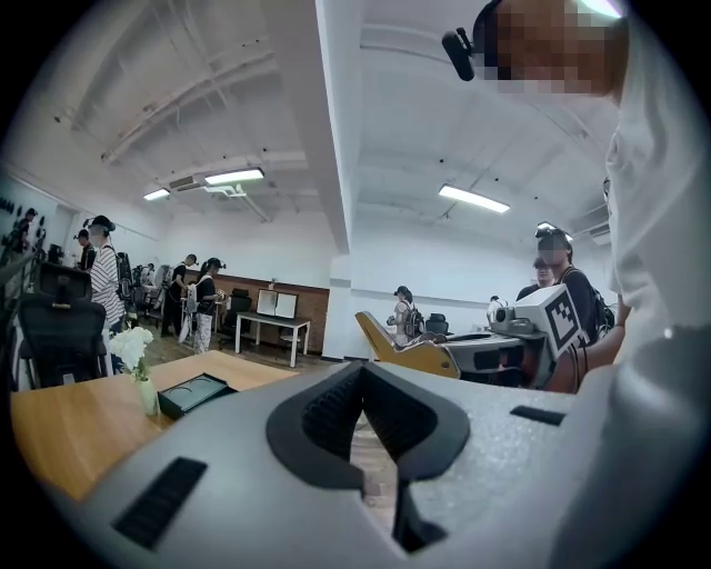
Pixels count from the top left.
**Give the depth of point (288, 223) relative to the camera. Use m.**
3.519 m

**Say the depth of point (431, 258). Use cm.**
335.4 cm

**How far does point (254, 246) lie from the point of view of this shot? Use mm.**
3431 mm

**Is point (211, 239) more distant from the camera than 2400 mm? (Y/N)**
Y

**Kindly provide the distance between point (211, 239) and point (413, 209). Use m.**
4.860 m

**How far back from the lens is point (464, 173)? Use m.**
2.130 m

